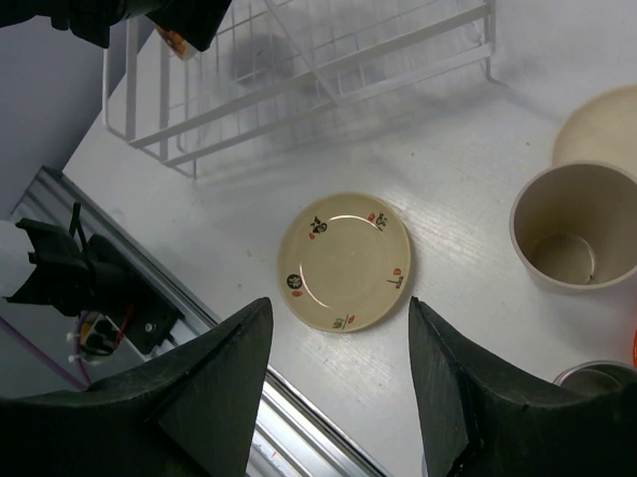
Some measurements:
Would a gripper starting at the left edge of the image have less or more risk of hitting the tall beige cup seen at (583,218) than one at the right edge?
Less.
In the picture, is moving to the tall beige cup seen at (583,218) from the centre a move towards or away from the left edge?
Away from.
